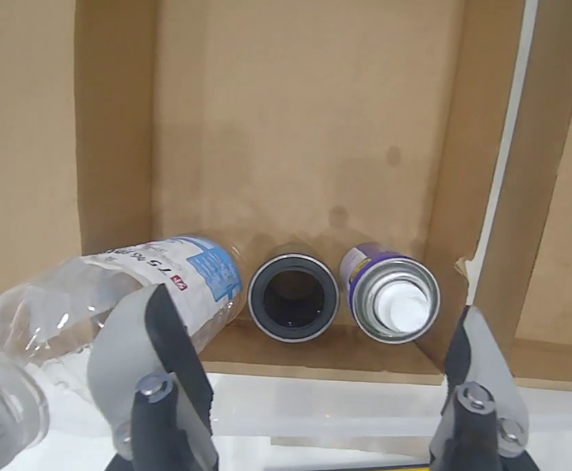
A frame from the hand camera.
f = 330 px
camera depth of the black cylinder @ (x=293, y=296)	19 cm
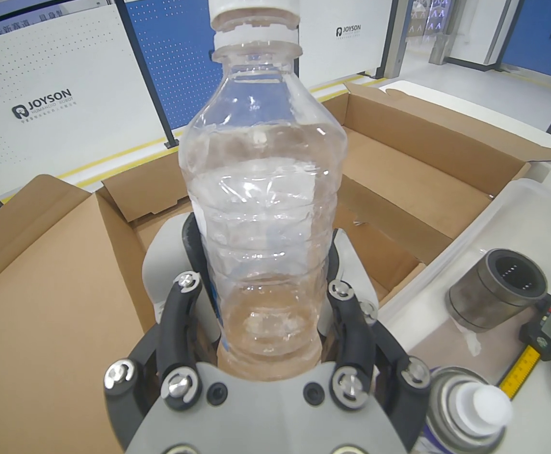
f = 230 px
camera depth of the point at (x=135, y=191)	30 cm
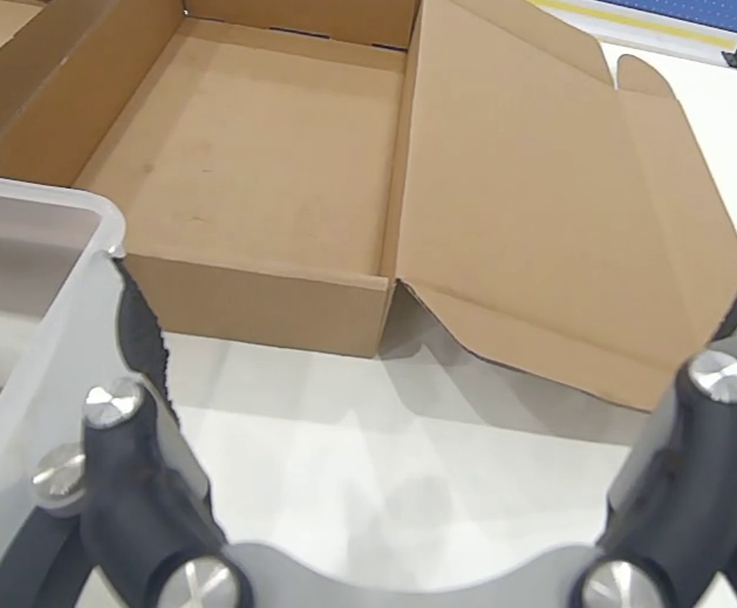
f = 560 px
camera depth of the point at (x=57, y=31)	38 cm
